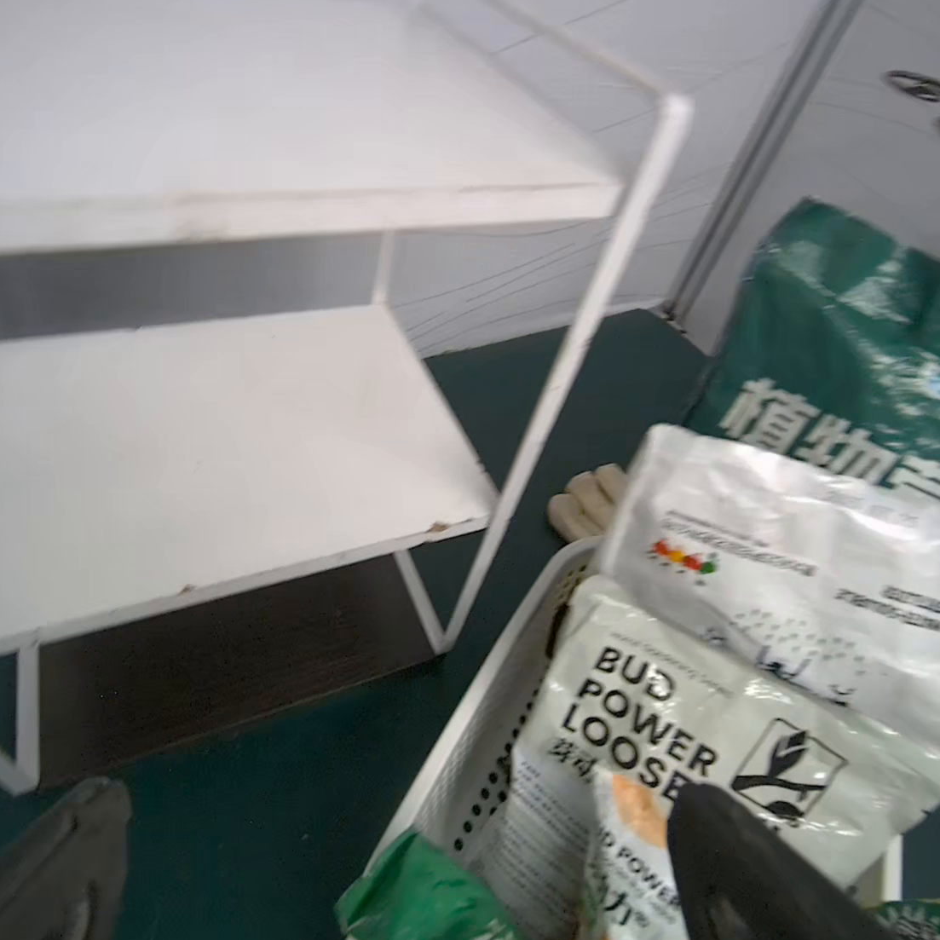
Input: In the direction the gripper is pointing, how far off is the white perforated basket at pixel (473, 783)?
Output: ~8.1 inches
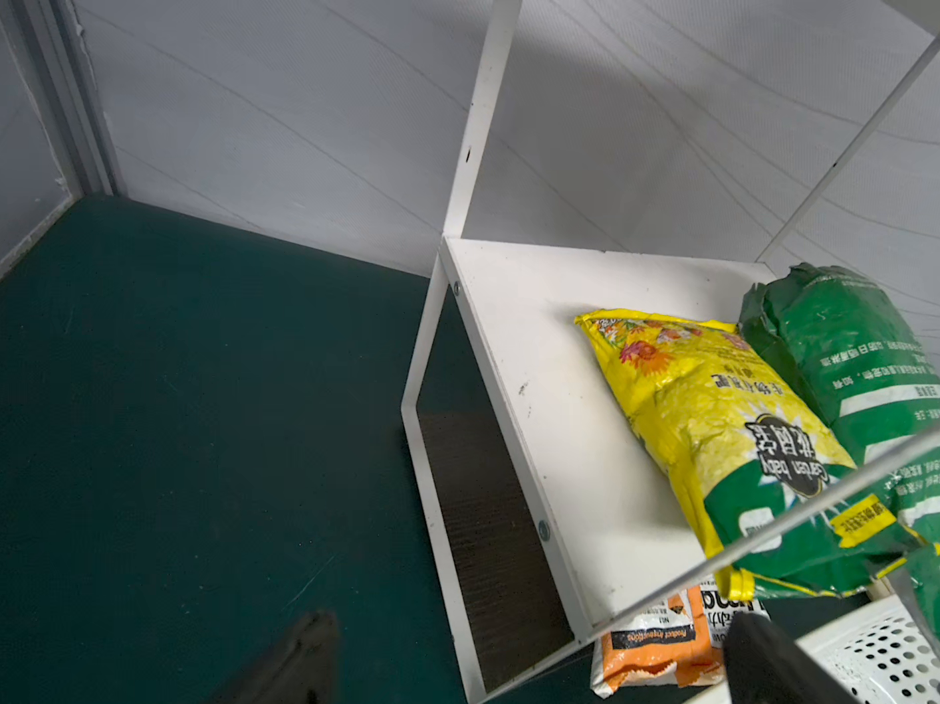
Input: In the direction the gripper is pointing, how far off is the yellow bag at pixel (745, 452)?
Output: ~3.0 inches
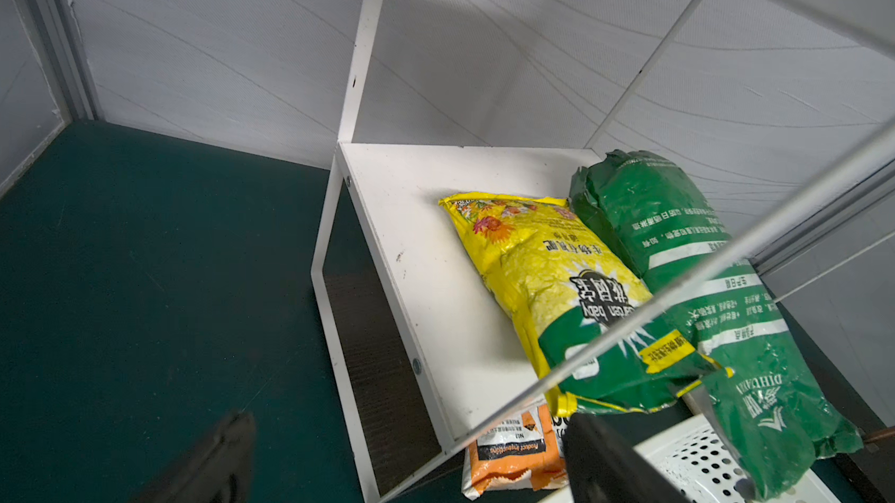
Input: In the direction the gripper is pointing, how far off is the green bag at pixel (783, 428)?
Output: ~2.7 inches
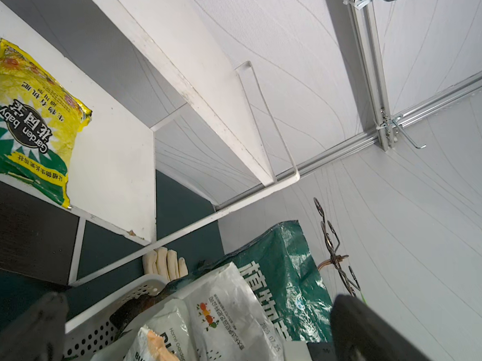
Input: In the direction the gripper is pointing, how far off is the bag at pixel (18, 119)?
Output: ~6.0 inches
